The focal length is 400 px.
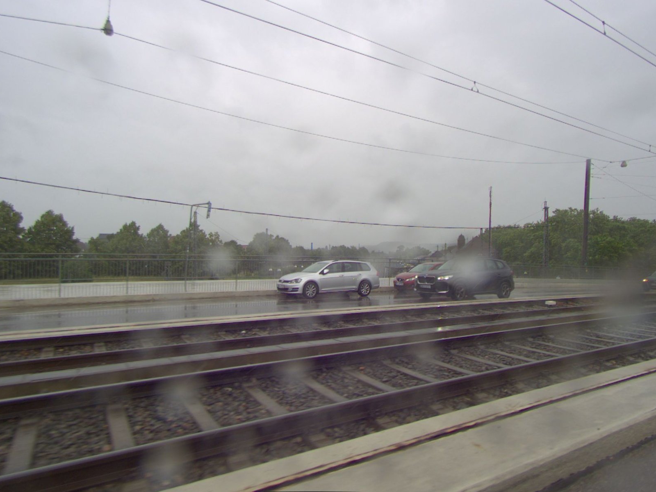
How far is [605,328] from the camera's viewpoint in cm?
826

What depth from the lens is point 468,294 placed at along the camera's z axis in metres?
15.3

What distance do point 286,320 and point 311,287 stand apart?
7.34 metres

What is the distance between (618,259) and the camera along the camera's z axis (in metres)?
51.7

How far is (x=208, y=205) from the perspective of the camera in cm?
1837

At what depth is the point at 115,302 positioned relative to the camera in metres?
13.5

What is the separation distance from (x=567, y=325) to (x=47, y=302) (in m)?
14.4

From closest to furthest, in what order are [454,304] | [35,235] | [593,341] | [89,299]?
[593,341]
[454,304]
[89,299]
[35,235]

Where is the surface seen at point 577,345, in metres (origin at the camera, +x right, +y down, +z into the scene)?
(4.07, 1.56, 6.74)

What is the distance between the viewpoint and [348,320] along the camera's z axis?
28.8 feet

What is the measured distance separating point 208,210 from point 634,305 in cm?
1590

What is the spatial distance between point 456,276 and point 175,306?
34.7ft

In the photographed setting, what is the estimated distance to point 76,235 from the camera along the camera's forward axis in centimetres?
7036

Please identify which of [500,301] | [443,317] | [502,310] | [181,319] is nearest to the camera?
[181,319]

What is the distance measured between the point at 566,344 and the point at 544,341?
33cm

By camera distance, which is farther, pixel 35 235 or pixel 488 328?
pixel 35 235

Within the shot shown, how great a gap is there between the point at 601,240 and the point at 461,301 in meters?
50.1

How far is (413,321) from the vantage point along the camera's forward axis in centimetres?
824

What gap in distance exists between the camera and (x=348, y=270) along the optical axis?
1660 cm

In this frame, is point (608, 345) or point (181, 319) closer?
point (608, 345)

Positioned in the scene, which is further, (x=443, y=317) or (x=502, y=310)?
(x=502, y=310)

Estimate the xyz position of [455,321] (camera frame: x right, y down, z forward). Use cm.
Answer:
(269, 153, 865)

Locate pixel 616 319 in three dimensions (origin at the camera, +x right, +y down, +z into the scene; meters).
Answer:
(6.62, 1.62, 9.52)
